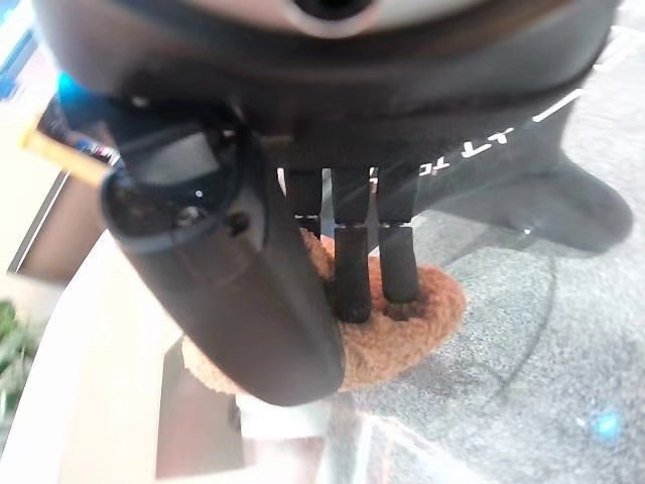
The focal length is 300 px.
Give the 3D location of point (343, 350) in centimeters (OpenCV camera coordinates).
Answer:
(0.6, 3.1, 9.6)

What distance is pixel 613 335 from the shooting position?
0.342 meters

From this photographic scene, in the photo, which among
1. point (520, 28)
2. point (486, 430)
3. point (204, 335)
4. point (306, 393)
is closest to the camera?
point (520, 28)

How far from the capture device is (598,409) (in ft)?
1.065

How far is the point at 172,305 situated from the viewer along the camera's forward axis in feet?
0.200

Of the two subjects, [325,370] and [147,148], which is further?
[325,370]

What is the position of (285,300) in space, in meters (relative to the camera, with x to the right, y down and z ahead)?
(-0.008, 0.011, 0.067)

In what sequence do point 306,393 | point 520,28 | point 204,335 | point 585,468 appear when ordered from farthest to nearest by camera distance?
point 585,468, point 306,393, point 204,335, point 520,28

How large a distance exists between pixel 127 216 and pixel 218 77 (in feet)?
0.095

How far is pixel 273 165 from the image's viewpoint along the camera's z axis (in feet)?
0.213

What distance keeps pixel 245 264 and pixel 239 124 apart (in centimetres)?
2.5

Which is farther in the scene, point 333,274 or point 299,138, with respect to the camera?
point 333,274

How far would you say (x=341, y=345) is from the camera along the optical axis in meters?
0.095

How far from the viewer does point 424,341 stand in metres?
0.106

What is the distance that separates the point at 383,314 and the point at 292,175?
0.197 feet

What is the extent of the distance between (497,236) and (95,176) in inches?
23.57

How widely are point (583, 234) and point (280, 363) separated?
0.478m

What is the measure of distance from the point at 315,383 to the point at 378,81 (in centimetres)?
7.8

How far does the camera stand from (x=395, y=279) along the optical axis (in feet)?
0.351

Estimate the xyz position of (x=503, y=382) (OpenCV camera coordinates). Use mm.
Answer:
(232, 169, 391)

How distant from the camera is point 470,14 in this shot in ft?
0.133

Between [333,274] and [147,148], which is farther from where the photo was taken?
[333,274]

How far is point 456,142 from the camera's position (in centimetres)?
6.2
